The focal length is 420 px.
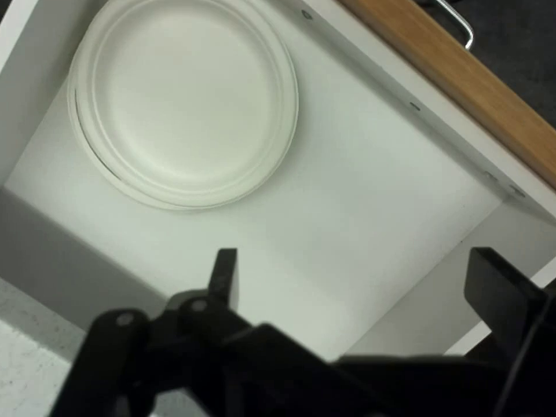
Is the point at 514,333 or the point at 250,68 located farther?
the point at 250,68

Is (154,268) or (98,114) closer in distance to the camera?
(98,114)

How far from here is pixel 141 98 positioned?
339 mm

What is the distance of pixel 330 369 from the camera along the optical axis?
3.34 inches

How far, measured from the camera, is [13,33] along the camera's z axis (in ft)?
0.832

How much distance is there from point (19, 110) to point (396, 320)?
0.364 m

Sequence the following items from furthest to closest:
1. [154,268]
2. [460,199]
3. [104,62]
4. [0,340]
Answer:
[154,268], [460,199], [104,62], [0,340]

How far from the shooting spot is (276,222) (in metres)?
0.392

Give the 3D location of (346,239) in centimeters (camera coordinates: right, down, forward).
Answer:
(6.3, 2.9, 39.3)

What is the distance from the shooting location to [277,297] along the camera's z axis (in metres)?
0.415

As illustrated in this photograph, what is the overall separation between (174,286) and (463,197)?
0.919 feet

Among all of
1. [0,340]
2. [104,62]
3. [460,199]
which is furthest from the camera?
[460,199]

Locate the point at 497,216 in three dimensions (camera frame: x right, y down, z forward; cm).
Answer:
(18.7, 0.7, 36.7)

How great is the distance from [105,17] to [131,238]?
19.3cm

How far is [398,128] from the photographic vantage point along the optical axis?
360mm

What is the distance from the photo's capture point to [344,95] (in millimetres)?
353

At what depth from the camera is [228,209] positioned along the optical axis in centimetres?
39.1

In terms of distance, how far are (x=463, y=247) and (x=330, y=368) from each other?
33.2cm

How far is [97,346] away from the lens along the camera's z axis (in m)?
0.097

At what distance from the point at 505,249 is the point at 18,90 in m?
0.382

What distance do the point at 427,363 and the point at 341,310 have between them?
32.8cm

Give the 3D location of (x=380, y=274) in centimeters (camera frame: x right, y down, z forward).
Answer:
(9.6, 6.2, 40.3)
